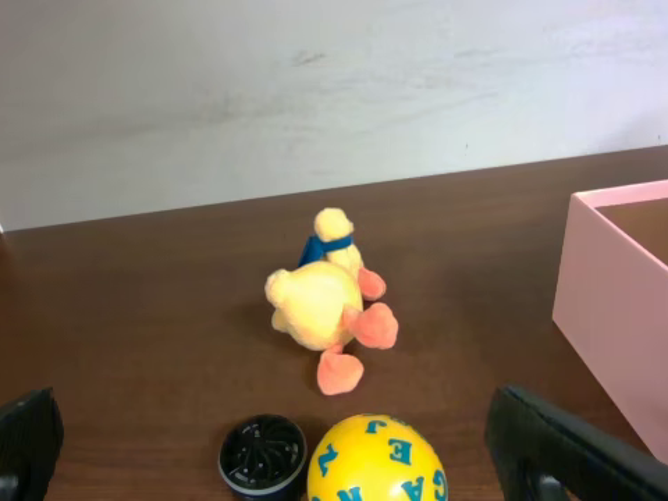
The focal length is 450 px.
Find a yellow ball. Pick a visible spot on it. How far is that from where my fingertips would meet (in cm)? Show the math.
Where the fingertips would meet: at (272, 411), depth ≈ 9.5 cm
Yellow ball: at (376, 464), depth ≈ 20.8 cm
Forward = object depth - fingertip depth = 20.8 - 9.5 = 11.3 cm
Right of the fingertips ≈ 4.7 cm
Down from the fingertips ≈ 6.4 cm
Straight-line distance = √(forward² + right² + down²) = √(11.3² + 4.7² + 6.4²) = 13.8 cm
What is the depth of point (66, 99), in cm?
60.9
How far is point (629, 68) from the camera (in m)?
0.52
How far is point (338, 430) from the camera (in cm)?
23.4
